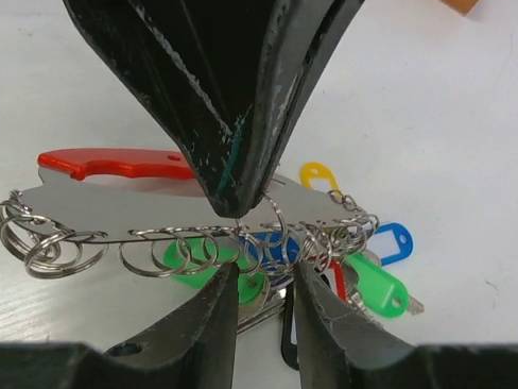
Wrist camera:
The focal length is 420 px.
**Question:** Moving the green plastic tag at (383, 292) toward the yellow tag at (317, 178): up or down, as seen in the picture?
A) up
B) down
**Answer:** A) up

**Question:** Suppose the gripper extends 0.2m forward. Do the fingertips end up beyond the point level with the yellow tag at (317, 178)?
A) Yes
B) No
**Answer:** A) Yes

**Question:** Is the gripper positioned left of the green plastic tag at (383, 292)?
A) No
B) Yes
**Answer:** B) Yes

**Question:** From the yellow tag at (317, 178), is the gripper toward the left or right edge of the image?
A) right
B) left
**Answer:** B) left

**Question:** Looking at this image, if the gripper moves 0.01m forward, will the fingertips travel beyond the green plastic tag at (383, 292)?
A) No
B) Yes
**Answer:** A) No

